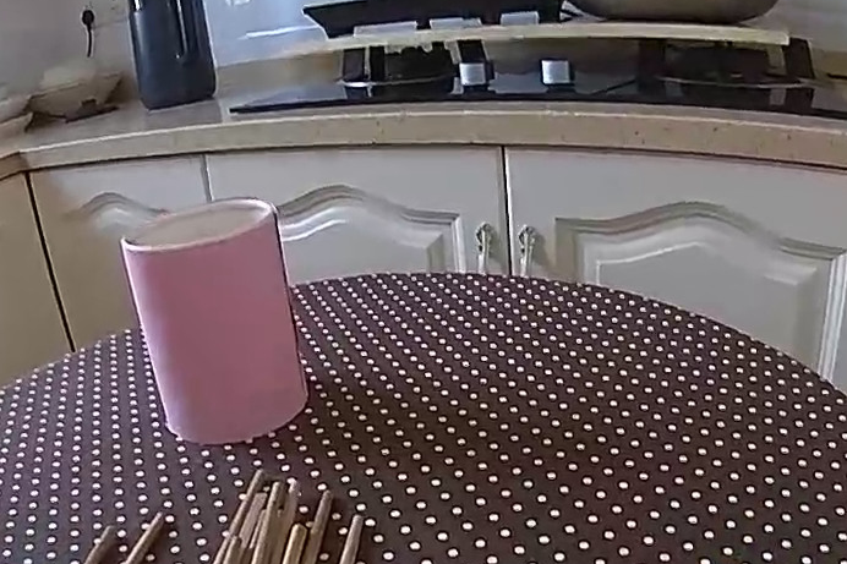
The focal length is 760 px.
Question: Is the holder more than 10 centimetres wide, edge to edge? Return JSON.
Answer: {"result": false}

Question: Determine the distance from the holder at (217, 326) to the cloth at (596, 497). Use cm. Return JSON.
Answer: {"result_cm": 19.5}

